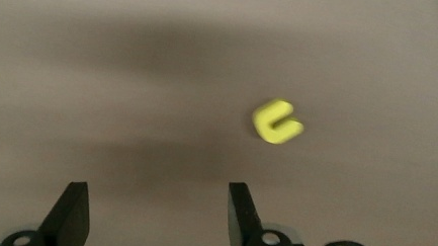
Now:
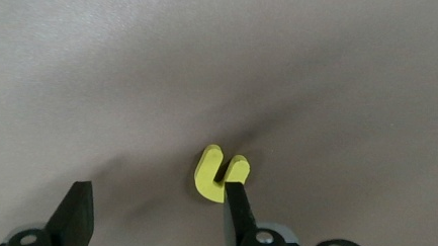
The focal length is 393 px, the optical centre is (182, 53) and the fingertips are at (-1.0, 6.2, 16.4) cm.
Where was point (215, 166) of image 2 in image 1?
[272, 110]
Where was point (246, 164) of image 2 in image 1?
[297, 123]
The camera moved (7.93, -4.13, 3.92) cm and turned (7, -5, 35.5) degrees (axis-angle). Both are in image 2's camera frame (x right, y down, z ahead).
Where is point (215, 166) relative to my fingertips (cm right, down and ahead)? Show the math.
Same point in image 1: (272, 110)
Lens distortion: small
With the camera's turn undone = (272, 110) rotated by (-7, 5, -35.5) degrees = (341, 82)
Parallax in x = 341 - 215 = 126 px
Pixels from centre = 341 - 182 = 159 px
Depth = (focal length · move right - pixels from centre · move ahead) / parallax = (393 · 7.93 - 159 · 3.92) / 126 = (3116.49 - 623.28) / 126 = 2493.21 / 126 = 19.8 cm
Right of the camera = (x - centre x) · depth / focal length = (215 - 182) · 19.8 / 393 = 1.7 cm
Down from the camera = (y - centre y) · depth / focal length = (166 - 53) · 19.8 / 393 = 5.7 cm
From the fingertips = (right, down, depth) - fingertips = (1.7, 5.7, 19.8) - (-1.0, 6.2, 16.4) = (2.7, -0.5, 3.4) cm
Would closing now pinch that exact spot? no
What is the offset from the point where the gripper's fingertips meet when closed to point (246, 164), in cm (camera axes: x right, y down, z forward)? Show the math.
Same point in image 1: (297, 123)
Lens distortion: small
With the camera's turn undone = (297, 123) rotated by (-7, 5, -35.5) degrees = (371, 78)
Parallax in x = 371 - 246 = 125 px
Pixels from centre = 371 - 182 = 189 px
Depth = (focal length · move right - pixels from centre · move ahead) / parallax = (393 · 7.93 - 189 · 3.92) / 125 = (3116.49 - 740.88) / 125 = 2375.61 / 125 = 19.0 cm
Right of the camera = (x - centre x) · depth / focal length = (246 - 182) · 19.0 / 393 = 3.1 cm
Down from the camera = (y - centre y) · depth / focal length = (164 - 53) · 19.0 / 393 = 5.4 cm
From the fingertips = (right, down, depth) - fingertips = (3.1, 5.4, 19.0) - (-1.0, 6.2, 16.4) = (4.1, -0.8, 2.6) cm
Would closing now pinch that exact spot? no
